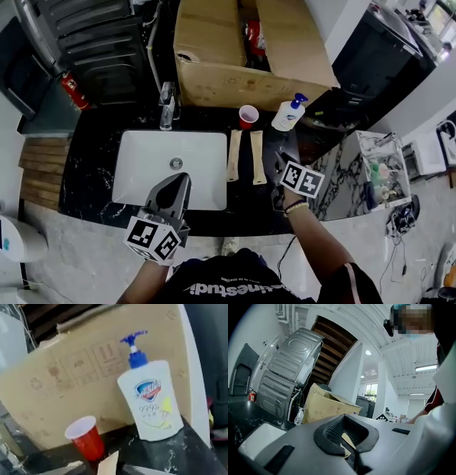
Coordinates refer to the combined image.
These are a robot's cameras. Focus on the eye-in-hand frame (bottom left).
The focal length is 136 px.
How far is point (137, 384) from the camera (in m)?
0.218
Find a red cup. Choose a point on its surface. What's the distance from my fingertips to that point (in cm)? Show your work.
Where the fingertips would meet: pixel (101, 461), depth ≈ 10.7 cm
Red cup: pixel (85, 438), depth ≈ 25.3 cm
Ahead = object depth - fingertip depth = 25.3 - 10.7 = 14.6 cm
Right of the fingertips ≈ -3.9 cm
Down from the fingertips ≈ 2.6 cm
Distance = √(ahead² + right² + down²) = √(14.6² + (-3.9)² + 2.6²) = 15.3 cm
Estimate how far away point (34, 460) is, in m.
0.377
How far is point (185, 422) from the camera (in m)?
0.258
